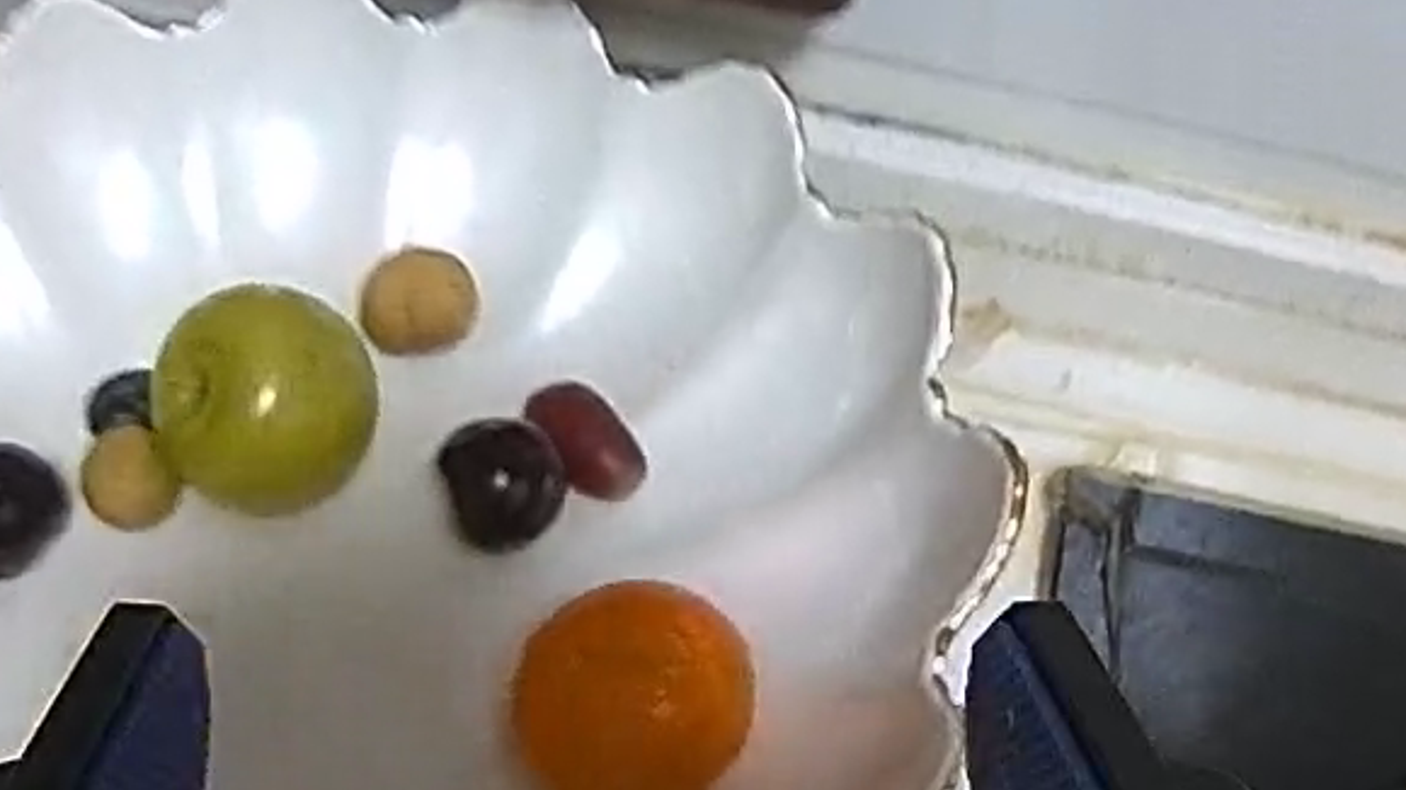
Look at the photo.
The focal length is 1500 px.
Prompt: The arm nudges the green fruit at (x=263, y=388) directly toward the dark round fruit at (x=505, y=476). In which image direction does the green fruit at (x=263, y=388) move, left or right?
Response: right

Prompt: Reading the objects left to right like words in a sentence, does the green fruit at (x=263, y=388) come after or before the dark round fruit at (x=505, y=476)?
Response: before

